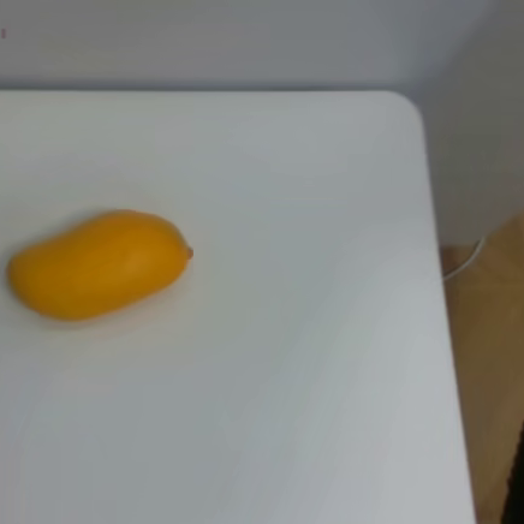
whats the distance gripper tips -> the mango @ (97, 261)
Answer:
That's about 36.8 centimeters.
